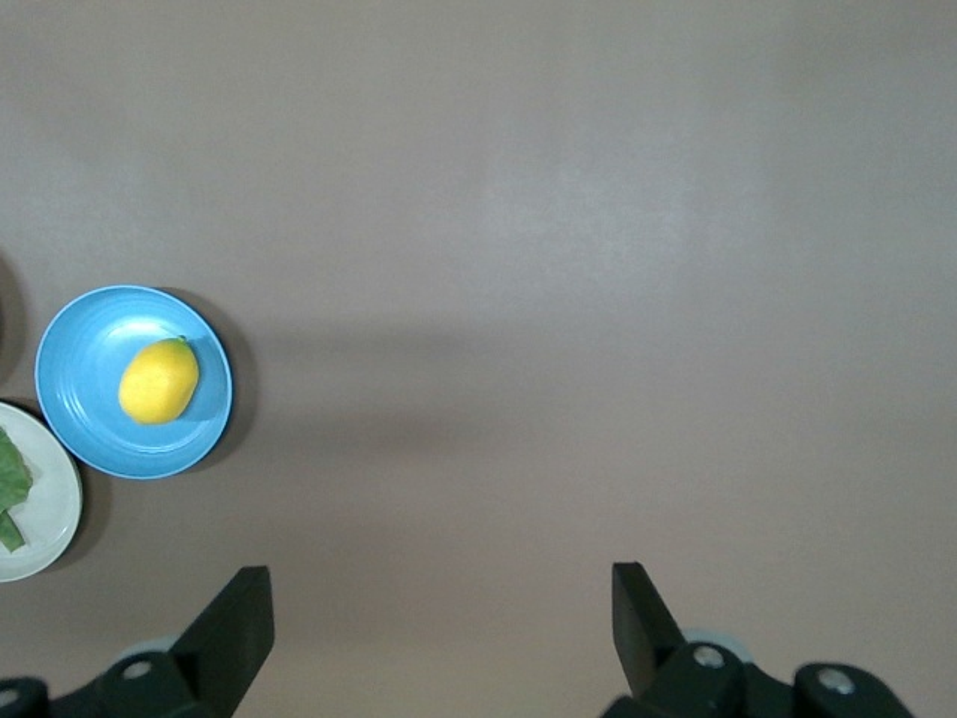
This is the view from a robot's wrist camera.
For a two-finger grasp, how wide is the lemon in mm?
Approximately 84 millimeters.
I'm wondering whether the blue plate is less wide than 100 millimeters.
No.
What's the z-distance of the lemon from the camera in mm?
Approximately 542 millimeters.
